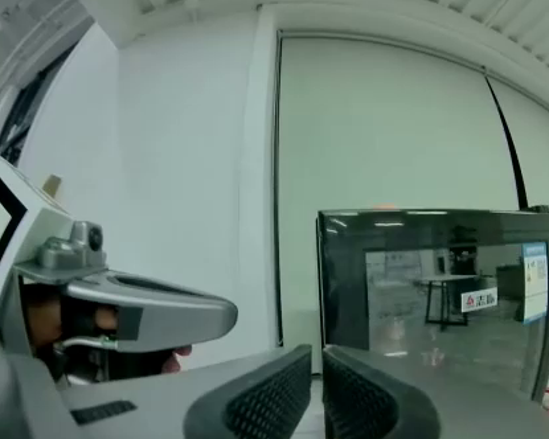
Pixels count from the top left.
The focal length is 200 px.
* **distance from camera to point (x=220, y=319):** 124 millimetres.
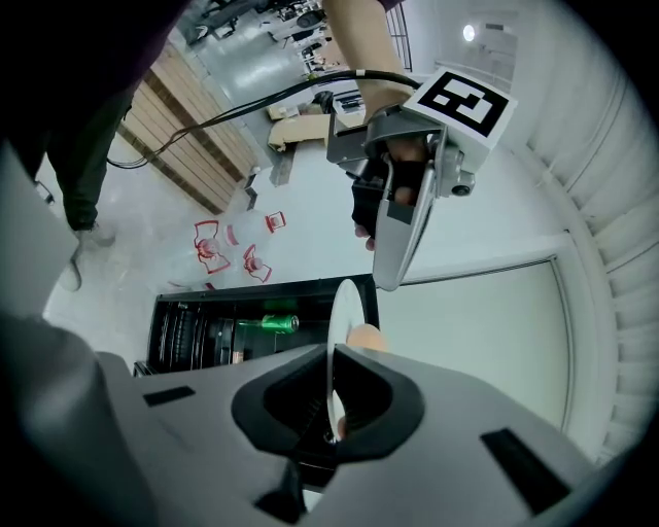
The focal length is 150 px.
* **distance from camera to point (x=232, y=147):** 878 millimetres.
